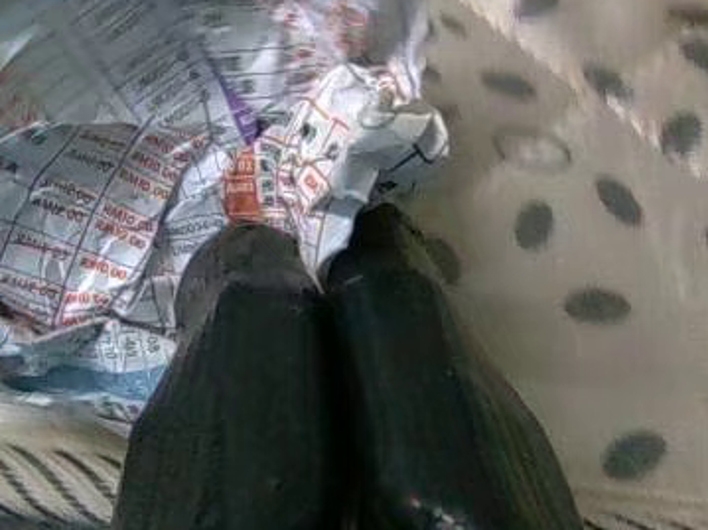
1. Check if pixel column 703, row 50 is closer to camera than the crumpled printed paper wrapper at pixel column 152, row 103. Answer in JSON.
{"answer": false}
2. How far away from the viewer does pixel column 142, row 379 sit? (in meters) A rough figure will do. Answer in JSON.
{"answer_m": 0.11}
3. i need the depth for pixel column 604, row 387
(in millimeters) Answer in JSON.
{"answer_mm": 107}
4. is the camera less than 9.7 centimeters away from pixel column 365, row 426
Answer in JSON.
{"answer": true}
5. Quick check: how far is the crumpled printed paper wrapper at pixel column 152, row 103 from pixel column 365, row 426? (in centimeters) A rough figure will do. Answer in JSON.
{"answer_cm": 6}
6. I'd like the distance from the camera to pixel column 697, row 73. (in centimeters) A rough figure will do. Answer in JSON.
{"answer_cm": 13}
